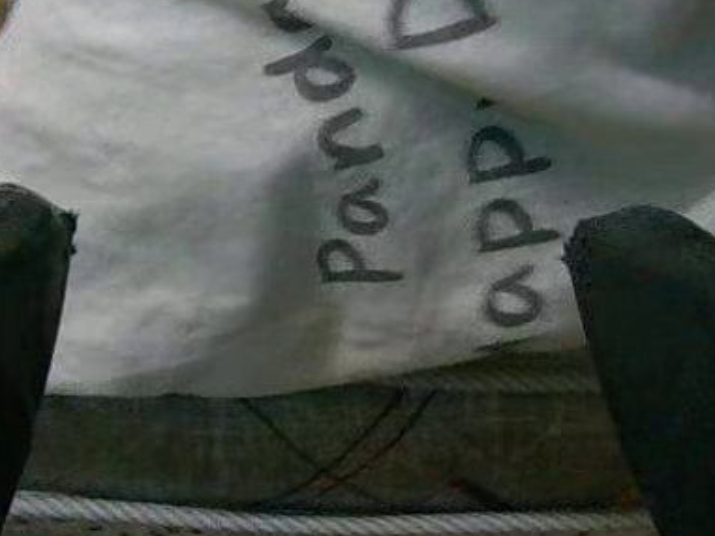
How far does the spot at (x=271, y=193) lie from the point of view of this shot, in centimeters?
20 centimeters.

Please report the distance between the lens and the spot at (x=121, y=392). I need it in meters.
0.23 meters.

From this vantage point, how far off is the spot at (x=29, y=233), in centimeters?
8 centimeters.

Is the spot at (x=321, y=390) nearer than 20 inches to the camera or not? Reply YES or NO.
YES.

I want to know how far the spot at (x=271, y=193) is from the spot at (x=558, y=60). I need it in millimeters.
76 millimeters.

